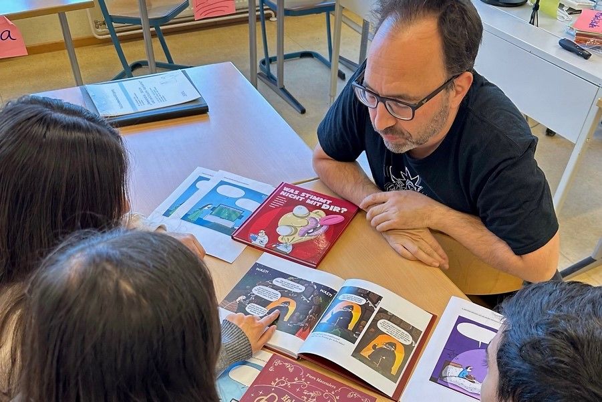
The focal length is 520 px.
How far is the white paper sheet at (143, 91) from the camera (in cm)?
160.7
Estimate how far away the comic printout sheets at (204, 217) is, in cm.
123.3
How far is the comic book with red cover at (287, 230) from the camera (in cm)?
118.9
